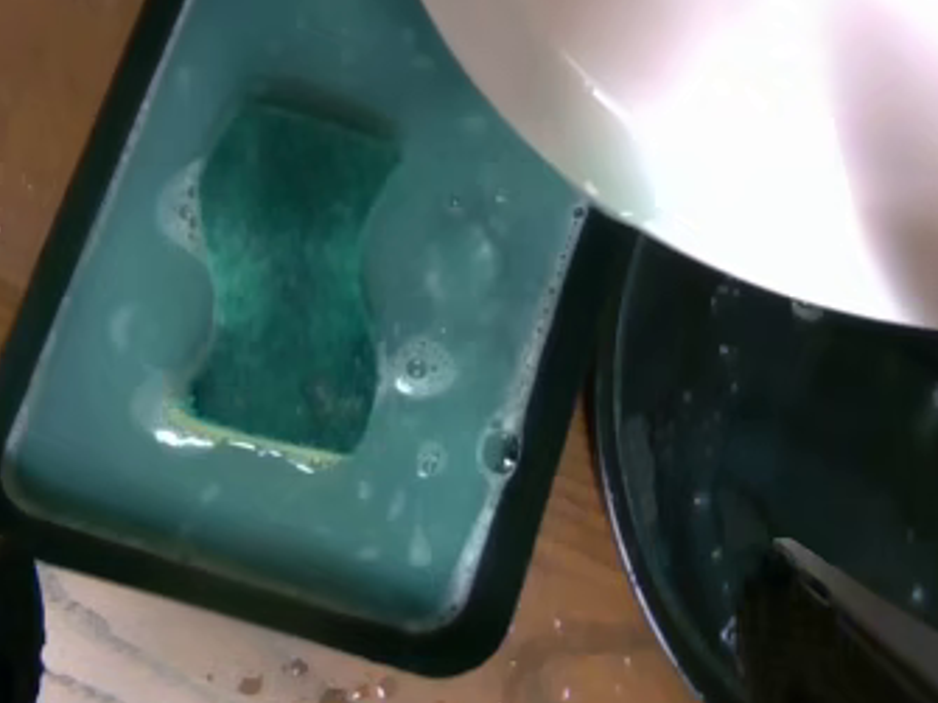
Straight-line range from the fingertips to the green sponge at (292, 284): 242 mm.
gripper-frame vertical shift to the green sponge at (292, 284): Down by 81 mm.
